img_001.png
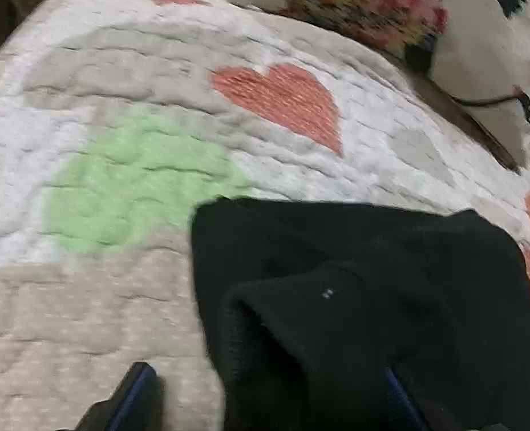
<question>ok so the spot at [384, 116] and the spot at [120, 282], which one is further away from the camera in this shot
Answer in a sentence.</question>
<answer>The spot at [384, 116] is further.</answer>
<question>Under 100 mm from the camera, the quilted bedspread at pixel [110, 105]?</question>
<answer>no</answer>
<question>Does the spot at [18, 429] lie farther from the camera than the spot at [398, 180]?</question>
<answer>no</answer>
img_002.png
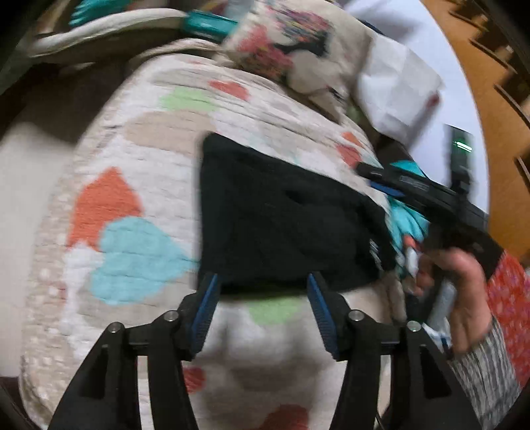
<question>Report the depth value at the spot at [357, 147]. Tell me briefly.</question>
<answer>About 462 mm from the camera.</answer>
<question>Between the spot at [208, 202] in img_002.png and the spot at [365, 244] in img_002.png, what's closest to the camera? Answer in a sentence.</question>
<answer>I'd say the spot at [208, 202] in img_002.png.</answer>
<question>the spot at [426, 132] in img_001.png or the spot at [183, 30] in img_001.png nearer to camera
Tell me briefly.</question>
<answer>Going with the spot at [183, 30] in img_001.png.</answer>
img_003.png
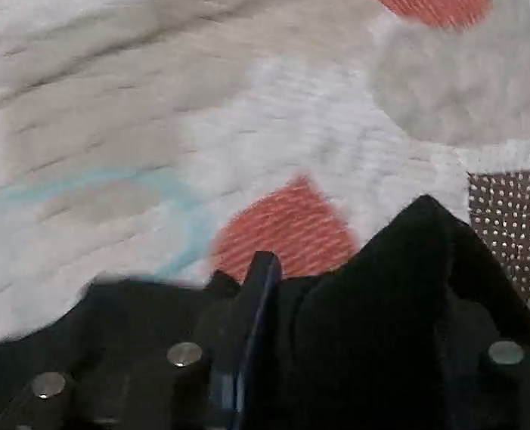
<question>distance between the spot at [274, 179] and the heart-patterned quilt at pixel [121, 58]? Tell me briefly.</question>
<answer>Close to 95 mm.</answer>
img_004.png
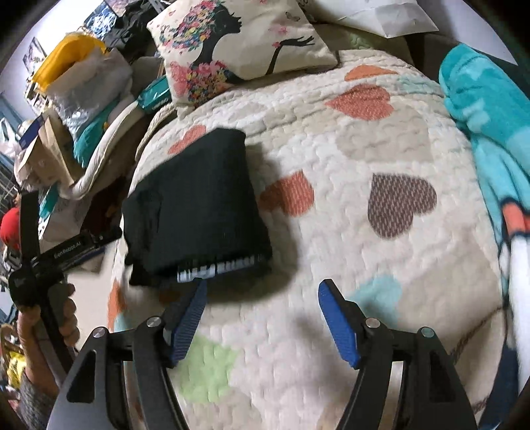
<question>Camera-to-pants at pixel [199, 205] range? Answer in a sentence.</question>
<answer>The depth is 170 mm.</answer>
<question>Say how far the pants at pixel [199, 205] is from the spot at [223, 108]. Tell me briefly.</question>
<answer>Approximately 279 mm.</answer>
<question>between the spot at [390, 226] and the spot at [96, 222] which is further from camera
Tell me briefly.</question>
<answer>the spot at [96, 222]</answer>
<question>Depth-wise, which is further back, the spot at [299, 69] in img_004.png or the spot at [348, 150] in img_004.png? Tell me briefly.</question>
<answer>the spot at [299, 69] in img_004.png</answer>
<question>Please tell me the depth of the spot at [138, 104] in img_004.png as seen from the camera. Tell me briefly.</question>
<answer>About 433 mm from the camera.</answer>
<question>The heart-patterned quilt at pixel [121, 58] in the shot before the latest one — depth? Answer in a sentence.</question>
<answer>It's 210 mm away.</answer>
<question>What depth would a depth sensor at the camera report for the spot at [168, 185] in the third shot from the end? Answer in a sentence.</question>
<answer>It's roughly 198 mm from the lens.</answer>
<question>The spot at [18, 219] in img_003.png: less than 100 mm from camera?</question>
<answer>no</answer>
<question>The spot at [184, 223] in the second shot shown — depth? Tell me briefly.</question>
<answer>192 mm or so.</answer>
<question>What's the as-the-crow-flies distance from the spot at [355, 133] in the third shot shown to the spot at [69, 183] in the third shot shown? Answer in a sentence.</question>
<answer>It's about 134 mm.</answer>
